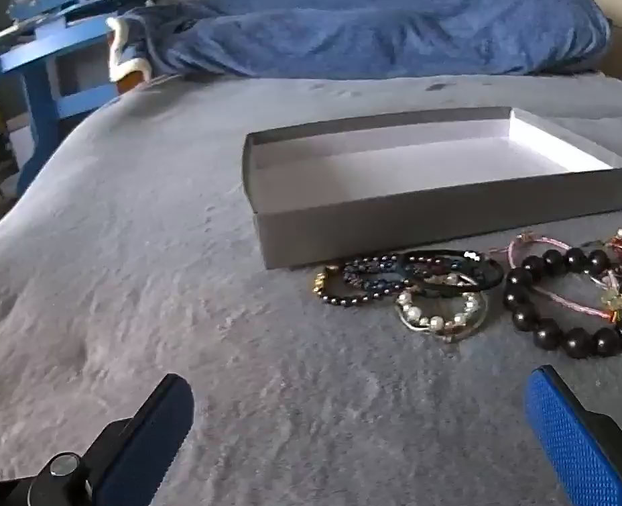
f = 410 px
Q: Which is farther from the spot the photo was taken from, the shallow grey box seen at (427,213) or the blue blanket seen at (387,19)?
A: The blue blanket.
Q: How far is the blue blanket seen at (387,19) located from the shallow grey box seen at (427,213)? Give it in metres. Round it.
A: 0.93 m.
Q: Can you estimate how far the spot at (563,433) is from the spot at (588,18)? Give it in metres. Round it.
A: 1.22 m.
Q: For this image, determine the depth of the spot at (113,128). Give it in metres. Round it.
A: 0.59 m.
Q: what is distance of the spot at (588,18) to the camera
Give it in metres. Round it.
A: 0.81 m.
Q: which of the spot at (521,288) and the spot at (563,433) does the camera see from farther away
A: The spot at (521,288).
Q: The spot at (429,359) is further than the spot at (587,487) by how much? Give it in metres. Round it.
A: 0.11 m.
